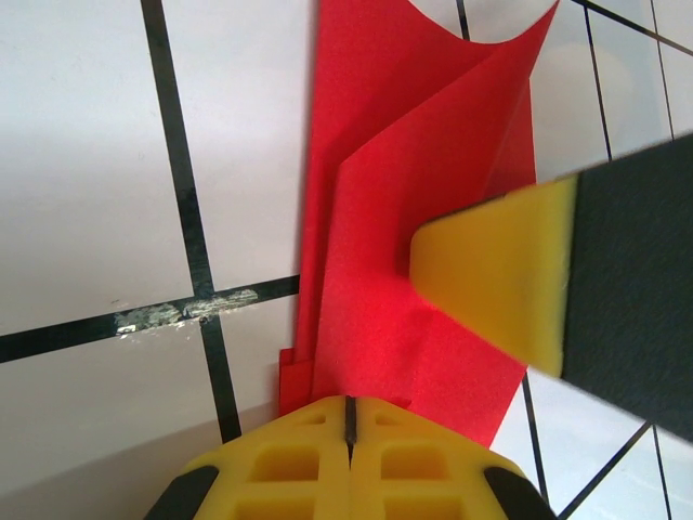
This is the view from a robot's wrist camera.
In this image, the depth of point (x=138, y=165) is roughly 7.6 cm.
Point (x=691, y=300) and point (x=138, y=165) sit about 9.3 cm from each other.
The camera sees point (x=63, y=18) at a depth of 7.1 cm.
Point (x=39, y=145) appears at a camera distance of 6.8 cm.
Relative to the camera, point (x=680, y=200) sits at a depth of 6.4 cm.
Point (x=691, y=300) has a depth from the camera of 6.4 cm.
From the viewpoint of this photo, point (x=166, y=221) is 7.8 cm away.
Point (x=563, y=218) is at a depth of 7.1 cm.
